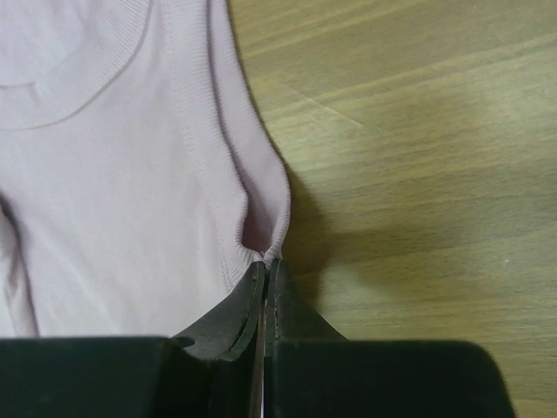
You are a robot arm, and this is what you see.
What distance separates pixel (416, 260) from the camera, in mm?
163 millimetres
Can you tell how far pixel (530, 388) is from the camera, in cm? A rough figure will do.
16 centimetres
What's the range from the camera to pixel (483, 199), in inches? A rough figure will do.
6 inches
